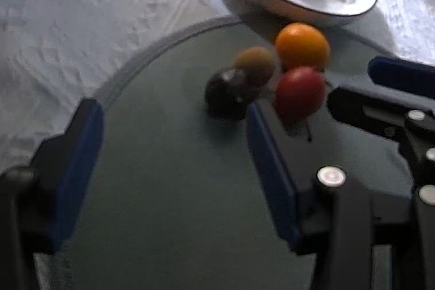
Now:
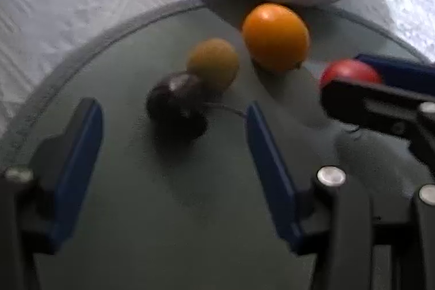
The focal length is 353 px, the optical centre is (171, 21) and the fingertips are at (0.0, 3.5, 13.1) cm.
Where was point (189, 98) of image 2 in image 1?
[240, 87]
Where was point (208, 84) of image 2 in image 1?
[251, 78]
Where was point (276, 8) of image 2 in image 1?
[302, 26]
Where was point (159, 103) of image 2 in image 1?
[218, 90]
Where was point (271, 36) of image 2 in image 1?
[298, 48]
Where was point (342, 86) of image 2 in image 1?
[346, 93]
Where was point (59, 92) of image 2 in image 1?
[130, 82]
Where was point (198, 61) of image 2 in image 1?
[244, 61]
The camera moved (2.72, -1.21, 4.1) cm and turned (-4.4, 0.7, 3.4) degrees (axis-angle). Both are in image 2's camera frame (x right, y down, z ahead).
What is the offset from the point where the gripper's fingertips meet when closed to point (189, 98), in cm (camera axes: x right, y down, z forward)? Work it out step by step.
Match in image 1: (240, 87)
Lens distortion: small
With the camera's turn undone = (240, 87) rotated by (4.4, -0.7, -3.4) degrees = (238, 55)
Disparity in x = 238 - 189 = 49 px
Pixels from centre = 238 - 171 = 67 px
Depth = (focal length × move right - pixels from centre × move ahead) / disparity = (353 × 2.72 - 67 × 4.1) / 49 = (960.16 - 274.7) / 49 = 685.46 / 49 = 14.0 cm
Right of the camera = (x - centre x) × depth / focal length = (189 - 171) × 14.0 / 353 = 0.7 cm
Down from the camera = (y - centre y) × depth / focal length = (98 - 21) × 14.0 / 353 = 3.1 cm
Offset = (right, down, depth) - fingertips = (0.7, 3.1, 14.0) - (0.0, 3.5, 13.1) = (0.7, -0.4, 0.9) cm
Between the fingers? maybe
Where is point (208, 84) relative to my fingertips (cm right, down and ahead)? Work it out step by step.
Match in image 1: (251, 78)
Lens distortion: small
With the camera's turn undone = (251, 78) rotated by (4.4, -0.7, -3.4) degrees = (248, 46)
Disparity in x = 248 - 208 = 40 px
Pixels from centre = 248 - 171 = 77 px
Depth = (focal length × move right - pixels from centre × move ahead) / disparity = (353 × 2.72 - 77 × 4.1) / 40 = (960.16 - 315.7) / 40 = 644.46 / 40 = 16.1 cm
Right of the camera = (x - centre x) × depth / focal length = (208 - 171) × 16.1 / 353 = 1.7 cm
Down from the camera = (y - centre y) × depth / focal length = (84 - 21) × 16.1 / 353 = 2.9 cm
Offset = (right, down, depth) - fingertips = (1.7, 2.9, 16.1) - (0.0, 3.5, 13.1) = (1.7, -0.6, 3.0) cm
Between the fingers? no
